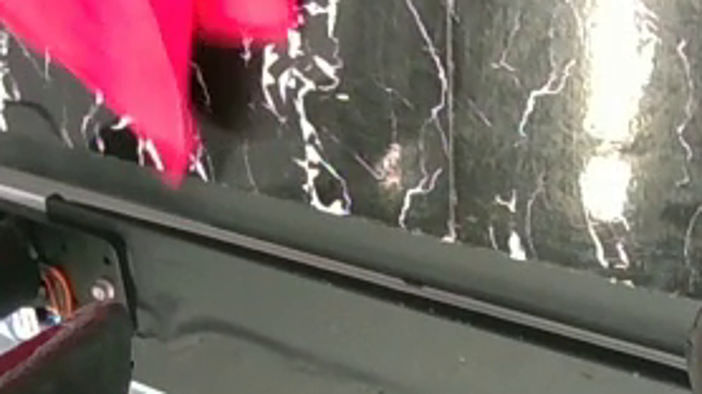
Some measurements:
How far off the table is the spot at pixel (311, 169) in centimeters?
about 0.0cm
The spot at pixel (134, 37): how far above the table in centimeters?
about 3.3cm
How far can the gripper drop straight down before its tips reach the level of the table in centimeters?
about 25.1cm
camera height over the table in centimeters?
about 35.7cm
